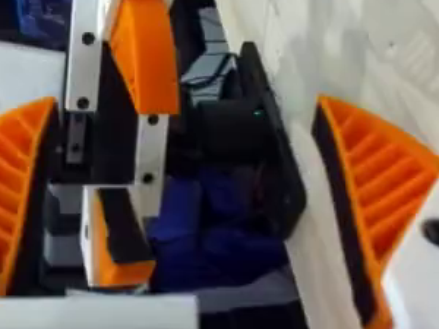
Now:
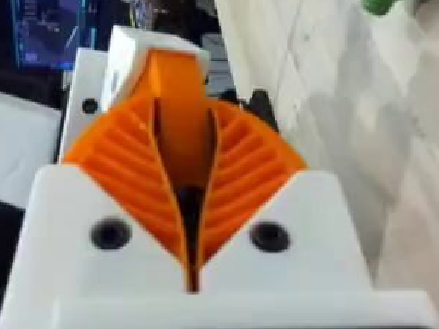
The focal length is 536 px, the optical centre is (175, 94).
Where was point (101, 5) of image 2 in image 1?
out of view
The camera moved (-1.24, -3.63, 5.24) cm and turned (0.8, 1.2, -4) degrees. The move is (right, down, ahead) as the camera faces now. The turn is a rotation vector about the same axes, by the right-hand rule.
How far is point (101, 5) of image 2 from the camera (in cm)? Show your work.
Match in image 1: out of view, so can't triangulate
Depth: about 187.7 cm
